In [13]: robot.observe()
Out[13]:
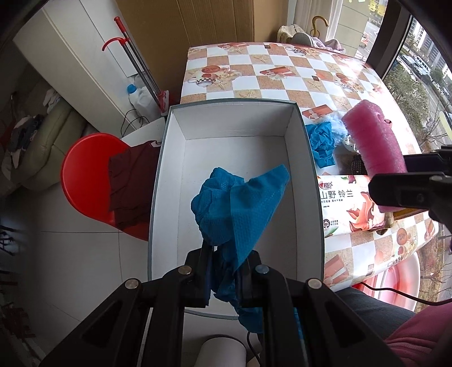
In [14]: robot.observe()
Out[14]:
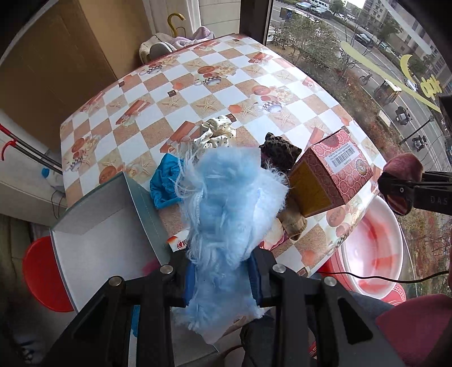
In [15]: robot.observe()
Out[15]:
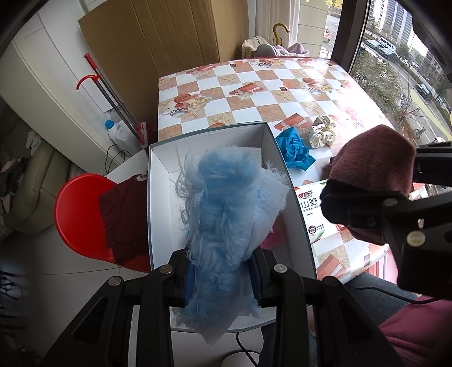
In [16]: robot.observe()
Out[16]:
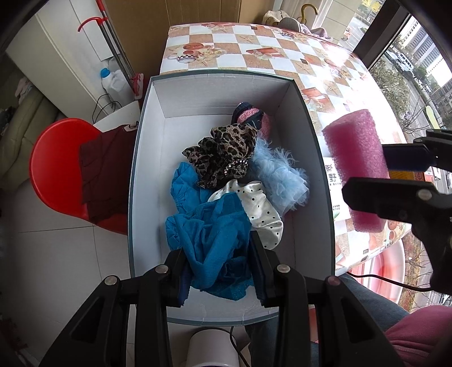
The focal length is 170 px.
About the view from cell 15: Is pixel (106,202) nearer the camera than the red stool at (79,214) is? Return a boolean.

False

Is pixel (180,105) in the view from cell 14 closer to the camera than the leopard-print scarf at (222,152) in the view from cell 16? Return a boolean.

False

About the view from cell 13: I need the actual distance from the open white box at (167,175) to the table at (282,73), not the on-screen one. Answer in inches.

16.4 in.

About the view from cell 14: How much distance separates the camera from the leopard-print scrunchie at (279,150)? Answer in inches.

9.9 in.

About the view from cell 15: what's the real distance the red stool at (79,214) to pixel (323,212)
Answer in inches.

26.7 in.

